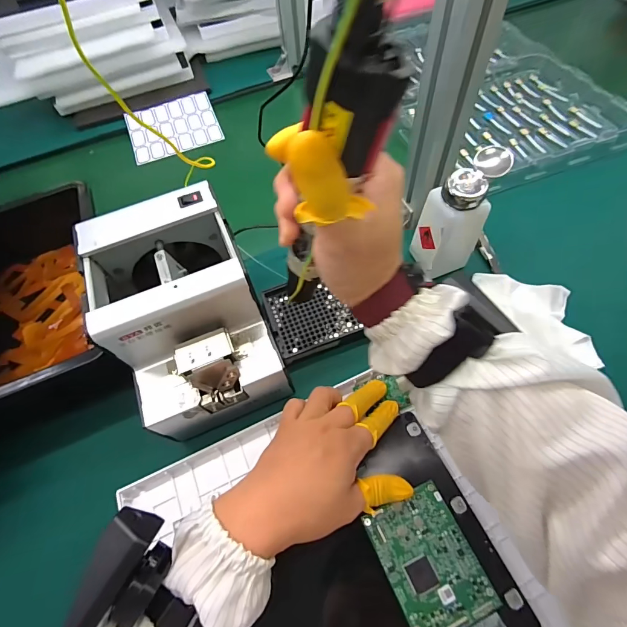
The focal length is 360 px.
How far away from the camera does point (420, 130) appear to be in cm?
37.7

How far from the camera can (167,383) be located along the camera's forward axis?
307 mm

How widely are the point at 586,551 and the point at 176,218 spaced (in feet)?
1.169

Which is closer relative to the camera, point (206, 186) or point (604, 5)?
point (206, 186)

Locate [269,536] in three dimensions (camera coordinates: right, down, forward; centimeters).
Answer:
(-2.9, 14.6, 23.4)

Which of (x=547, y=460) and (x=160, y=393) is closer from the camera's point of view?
(x=547, y=460)

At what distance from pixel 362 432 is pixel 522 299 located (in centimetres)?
27.3

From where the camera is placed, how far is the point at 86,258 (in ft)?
1.001

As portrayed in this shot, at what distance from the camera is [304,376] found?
0.391 metres

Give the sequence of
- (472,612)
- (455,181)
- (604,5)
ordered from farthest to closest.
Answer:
(604,5) → (455,181) → (472,612)

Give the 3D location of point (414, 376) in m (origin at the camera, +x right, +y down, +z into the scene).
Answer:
(0.072, 0.045, 0.258)

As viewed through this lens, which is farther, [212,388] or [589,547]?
[212,388]

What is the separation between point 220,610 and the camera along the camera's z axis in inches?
8.24

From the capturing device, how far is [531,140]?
55.2 centimetres

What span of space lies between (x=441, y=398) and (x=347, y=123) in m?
0.171

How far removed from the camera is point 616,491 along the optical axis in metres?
0.188

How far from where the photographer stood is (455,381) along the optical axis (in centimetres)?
22.9

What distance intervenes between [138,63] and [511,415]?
0.792m

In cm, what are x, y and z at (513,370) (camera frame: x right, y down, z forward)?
(12.3, 3.5, 22.0)

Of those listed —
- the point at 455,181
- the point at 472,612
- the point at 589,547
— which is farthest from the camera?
the point at 455,181

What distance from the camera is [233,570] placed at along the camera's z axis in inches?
8.75

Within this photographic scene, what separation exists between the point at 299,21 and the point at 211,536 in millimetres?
780

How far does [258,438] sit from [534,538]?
23.4 centimetres
